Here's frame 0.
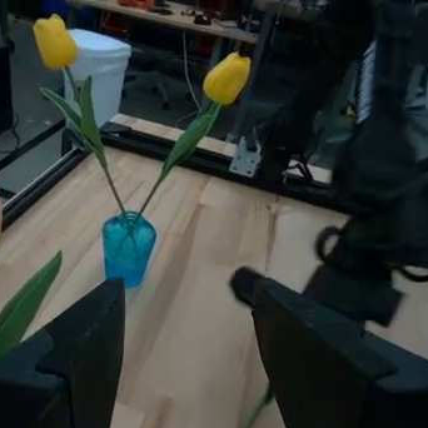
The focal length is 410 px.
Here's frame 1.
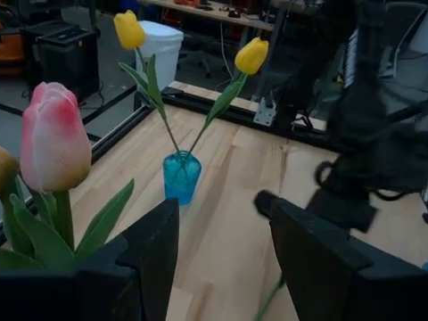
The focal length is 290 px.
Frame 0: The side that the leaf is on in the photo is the left.
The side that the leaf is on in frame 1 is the left.
